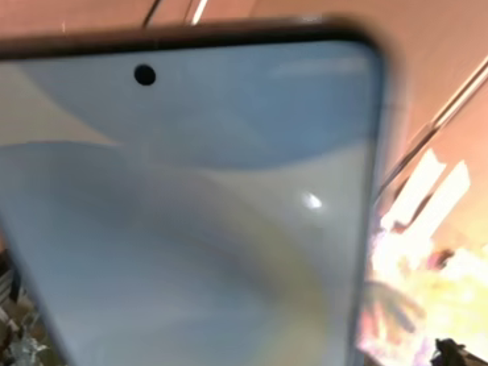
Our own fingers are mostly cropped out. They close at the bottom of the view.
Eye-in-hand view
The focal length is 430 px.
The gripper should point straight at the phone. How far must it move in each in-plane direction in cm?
0.8 cm left, 5.3 cm up
